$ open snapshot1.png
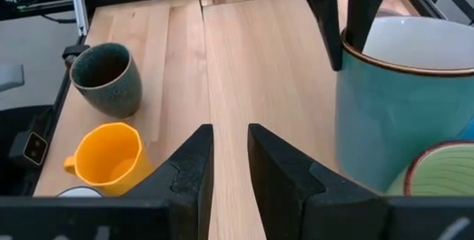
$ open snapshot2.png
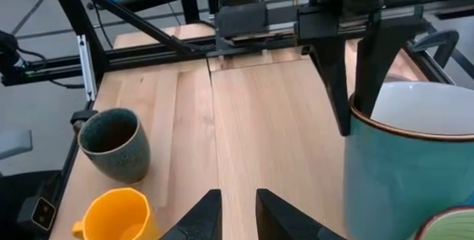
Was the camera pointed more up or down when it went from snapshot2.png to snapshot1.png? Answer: down
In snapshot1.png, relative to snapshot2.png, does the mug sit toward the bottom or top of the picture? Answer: top
